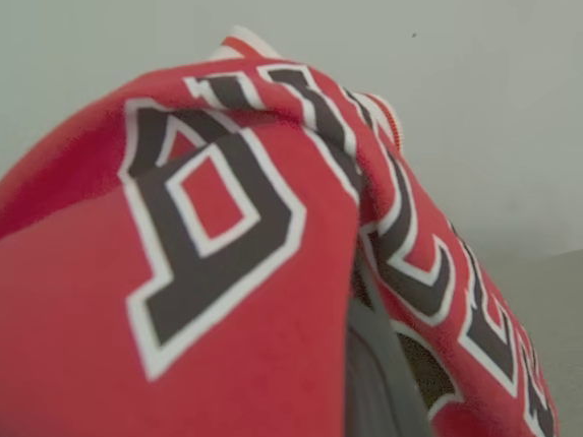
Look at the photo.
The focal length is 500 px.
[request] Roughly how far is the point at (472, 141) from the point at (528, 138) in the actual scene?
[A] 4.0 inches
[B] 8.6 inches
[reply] A
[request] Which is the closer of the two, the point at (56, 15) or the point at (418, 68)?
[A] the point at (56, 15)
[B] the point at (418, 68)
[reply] A
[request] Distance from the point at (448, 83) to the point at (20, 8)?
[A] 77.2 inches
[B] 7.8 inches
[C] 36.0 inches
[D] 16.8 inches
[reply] D
